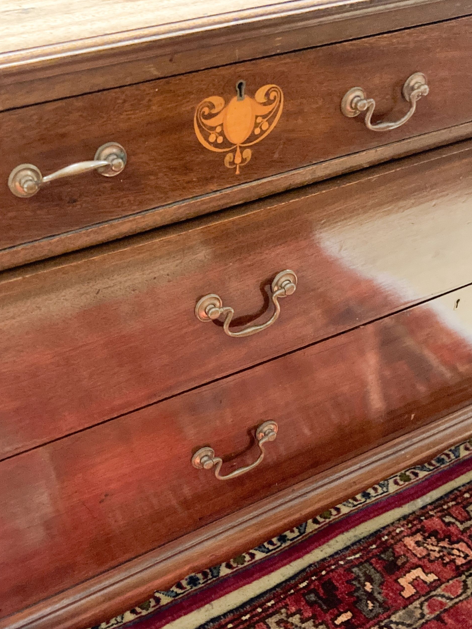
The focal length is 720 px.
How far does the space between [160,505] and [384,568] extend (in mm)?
484

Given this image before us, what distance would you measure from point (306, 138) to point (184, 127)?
0.16m

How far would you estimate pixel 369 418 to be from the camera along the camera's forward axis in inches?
43.6

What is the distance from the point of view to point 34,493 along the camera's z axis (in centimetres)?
79

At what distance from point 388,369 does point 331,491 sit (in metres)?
0.21

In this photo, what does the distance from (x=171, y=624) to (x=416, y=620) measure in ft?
1.28

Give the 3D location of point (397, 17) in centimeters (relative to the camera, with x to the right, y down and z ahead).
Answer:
(17, -31, 80)

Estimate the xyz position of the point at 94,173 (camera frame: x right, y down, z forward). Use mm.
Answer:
(-132, -131, 679)

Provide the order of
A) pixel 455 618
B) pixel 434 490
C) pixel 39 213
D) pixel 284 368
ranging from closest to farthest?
1. pixel 39 213
2. pixel 284 368
3. pixel 455 618
4. pixel 434 490

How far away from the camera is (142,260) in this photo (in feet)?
2.47

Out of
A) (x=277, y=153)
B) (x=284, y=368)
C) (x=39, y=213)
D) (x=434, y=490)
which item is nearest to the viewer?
(x=39, y=213)

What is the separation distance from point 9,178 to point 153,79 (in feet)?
0.52

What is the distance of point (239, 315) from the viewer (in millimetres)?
864

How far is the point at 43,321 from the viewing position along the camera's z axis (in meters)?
0.71

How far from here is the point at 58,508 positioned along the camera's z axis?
83 centimetres

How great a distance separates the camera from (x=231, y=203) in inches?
31.1

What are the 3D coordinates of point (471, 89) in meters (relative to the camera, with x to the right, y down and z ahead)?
(0.28, -0.27, 0.91)

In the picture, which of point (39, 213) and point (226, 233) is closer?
point (39, 213)

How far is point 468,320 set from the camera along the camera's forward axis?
1129mm

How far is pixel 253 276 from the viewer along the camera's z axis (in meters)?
0.85

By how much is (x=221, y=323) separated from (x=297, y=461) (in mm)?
312

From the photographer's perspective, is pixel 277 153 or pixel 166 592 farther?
pixel 166 592

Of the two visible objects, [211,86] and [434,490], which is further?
[434,490]
